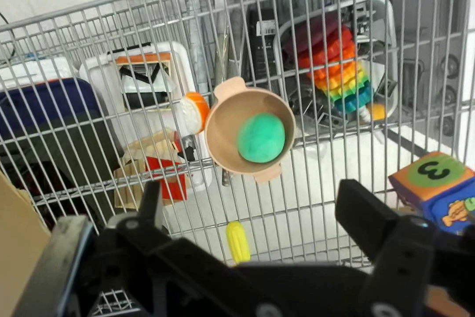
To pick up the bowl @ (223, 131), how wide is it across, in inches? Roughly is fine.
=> 5 in.
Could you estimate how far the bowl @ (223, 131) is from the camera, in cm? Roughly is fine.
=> 45 cm.
